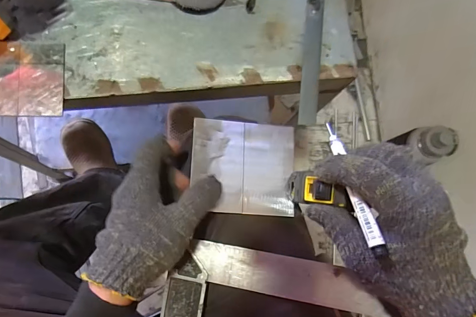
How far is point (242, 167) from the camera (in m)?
0.337
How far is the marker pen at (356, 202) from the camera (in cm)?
26.5
